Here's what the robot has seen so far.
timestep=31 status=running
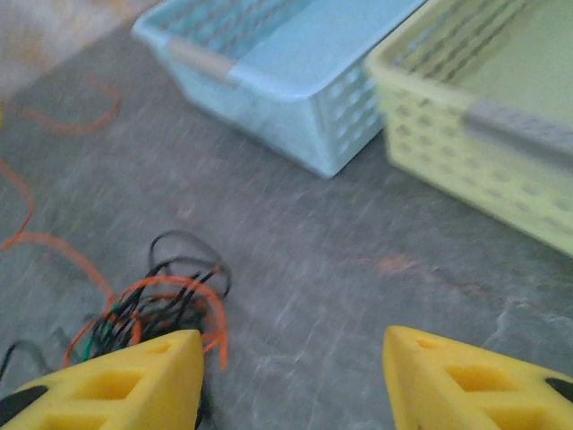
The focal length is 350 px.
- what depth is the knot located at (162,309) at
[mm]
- As far as I can tell, the knot located at (162,309) is 214 millimetres from the camera.
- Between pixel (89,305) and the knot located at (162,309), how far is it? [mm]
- Taking depth into account, the knot located at (162,309) and pixel (89,305) are 71 millimetres apart.
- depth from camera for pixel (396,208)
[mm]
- The depth of pixel (396,208) is 225 millimetres.
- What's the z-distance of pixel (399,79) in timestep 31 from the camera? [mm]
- The camera depth at pixel (399,79) in timestep 31 is 169 millimetres.
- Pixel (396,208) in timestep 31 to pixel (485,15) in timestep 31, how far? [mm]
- From pixel (396,208) in timestep 31 to pixel (485,15) in timestep 31 it is 163 millimetres.
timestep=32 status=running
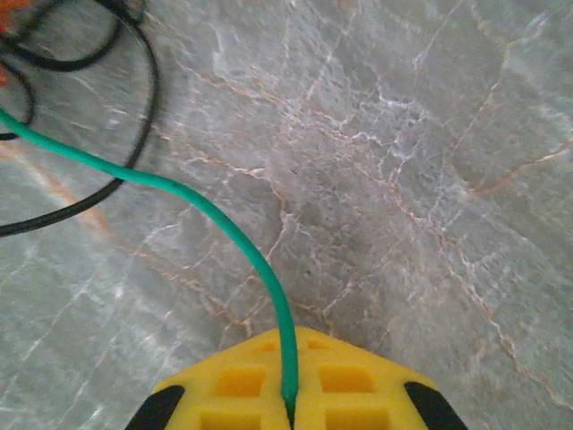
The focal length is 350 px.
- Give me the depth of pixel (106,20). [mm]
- Along the camera's viewing axis, pixel (106,20) is 100 millimetres out.
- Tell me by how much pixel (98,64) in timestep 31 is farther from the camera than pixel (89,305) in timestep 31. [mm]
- From the camera, pixel (98,64) in timestep 31 is more distant than pixel (89,305) in timestep 31 by 219 millimetres.
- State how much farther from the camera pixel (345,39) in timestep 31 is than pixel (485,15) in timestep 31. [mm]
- The distance from the camera to pixel (345,39) in timestep 31 exceeds that to pixel (485,15) in timestep 31 by 85 millimetres.
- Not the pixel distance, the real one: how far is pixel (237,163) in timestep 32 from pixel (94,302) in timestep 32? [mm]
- Measured point to point, pixel (237,163) in timestep 32 and pixel (94,302) in timestep 32 are 58 millimetres apart.
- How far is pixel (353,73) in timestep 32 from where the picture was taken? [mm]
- The distance from the camera to pixel (353,73) in timestep 32 comes out to 100 millimetres.
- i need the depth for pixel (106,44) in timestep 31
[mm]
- Seen from the camera, pixel (106,44) in timestep 31 lies at a depth of 496 millimetres.
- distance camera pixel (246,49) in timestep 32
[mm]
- Pixel (246,49) in timestep 32 lies at roughly 100 millimetres from the camera.
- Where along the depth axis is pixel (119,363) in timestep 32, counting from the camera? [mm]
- The image puts pixel (119,363) in timestep 32 at a depth of 102 millimetres.
